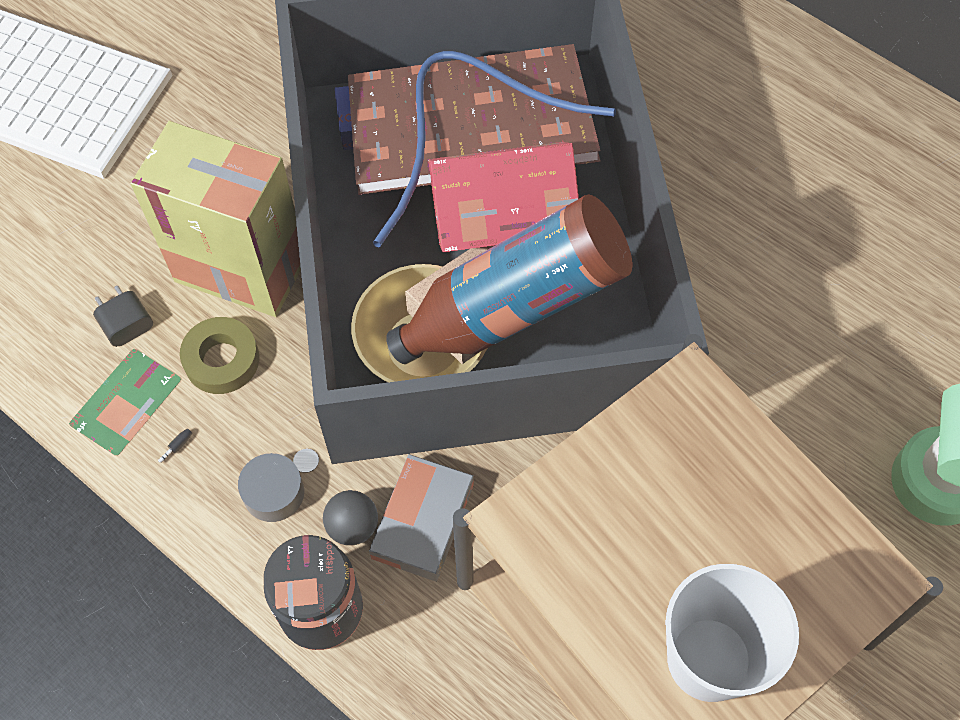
The book near (465, 113) is how far from the camera?

109.5 cm

Pixel (86, 94) is it farther from camera than the jar near (313, 592)? Yes or no?

Yes

Please tell me the depth of pixel (187, 233) as seen from the camera.

101.3 cm

Are the camera and the coin near (306, 460) separated by more than 80 cm? Yes or no?

Yes

Tell me the distance from the viewpoint to pixel (674, 252).

98.5 cm

is pixel (406, 387) behind pixel (463, 16) depth-wise
Yes or no?

No

